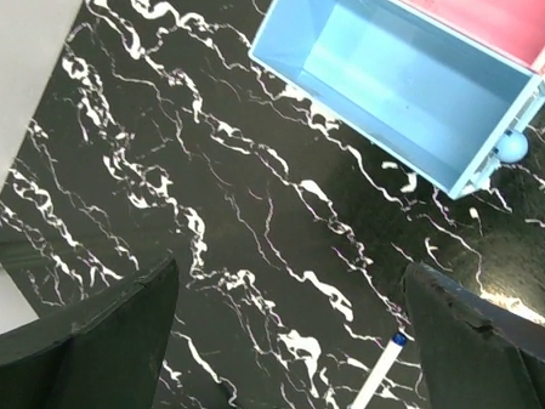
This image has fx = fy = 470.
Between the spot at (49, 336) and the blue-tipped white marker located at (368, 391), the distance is 31.5 centimetres.
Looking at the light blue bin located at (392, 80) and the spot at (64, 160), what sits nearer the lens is the light blue bin located at (392, 80).
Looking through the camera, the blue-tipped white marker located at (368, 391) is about 35.4 centimetres away.
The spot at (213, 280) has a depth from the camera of 43.4 centimetres.
